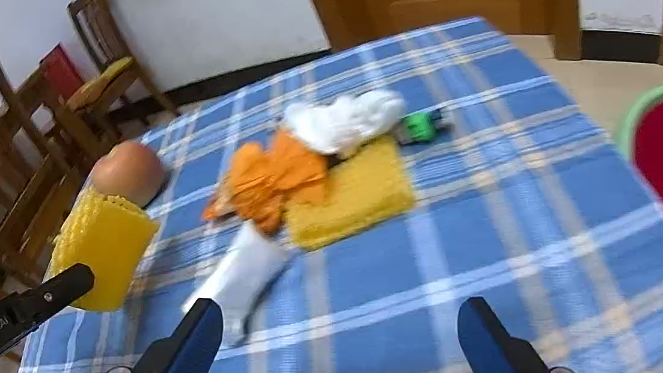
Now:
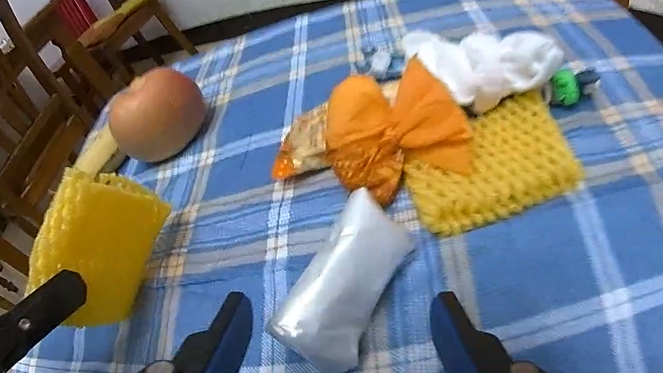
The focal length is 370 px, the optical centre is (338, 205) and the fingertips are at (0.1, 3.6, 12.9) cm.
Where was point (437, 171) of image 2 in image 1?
[302, 205]
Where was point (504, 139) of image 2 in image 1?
[357, 176]
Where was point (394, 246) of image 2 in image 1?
[270, 259]
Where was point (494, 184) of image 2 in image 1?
[344, 210]
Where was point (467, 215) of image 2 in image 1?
[323, 234]
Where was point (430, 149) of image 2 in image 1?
[297, 189]
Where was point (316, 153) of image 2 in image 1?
[230, 199]
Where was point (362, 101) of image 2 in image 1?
[249, 160]
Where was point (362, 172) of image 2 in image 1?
[252, 211]
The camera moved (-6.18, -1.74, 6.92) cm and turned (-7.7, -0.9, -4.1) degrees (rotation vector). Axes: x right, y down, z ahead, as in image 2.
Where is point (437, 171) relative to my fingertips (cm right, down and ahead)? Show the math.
Match in image 1: (302, 205)
Lens distortion: small
With the camera's turn undone = (302, 205) rotated by (7.7, 0.9, 4.1) degrees = (309, 153)
Parallax in x = 309 - 437 = -128 px
Pixels from centre = 309 - 338 = -29 px
Depth = (focal length * move right - pixels from centre * move ahead) / parallax = (370 * (-6.18) - (-29) * 6.92) / (-128) = (-2286.6 - (-200.68)) / (-128) = -2085.92 / (-128) = 16.3 cm
Right of the camera = (x - centre x) * depth / focal length = (437 - 338) * 16.3 / 370 = 4.4 cm
Down from the camera = (y - centre y) * depth / focal length = (171 - 205) * 16.3 / 370 = -1.5 cm
Offset = (right, down, depth) - fingertips = (4.4, -1.5, 16.3) - (0.1, 3.6, 12.9) = (4.3, -5.1, 3.4) cm
Would closing now pinch that exact spot? no
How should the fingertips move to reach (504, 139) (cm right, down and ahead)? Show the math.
Match in image 1: (357, 176)
Lens distortion: too large to triangulate
Estimated depth ~ 16.3 cm
Right of the camera ~ 7.9 cm
Down from the camera ~ -3.1 cm
Offset = (right, down, depth) - fingertips = (7.9, -3.1, 16.3) - (0.1, 3.6, 12.9) = (7.8, -6.7, 3.4) cm
Would closing now pinch that exact spot? no
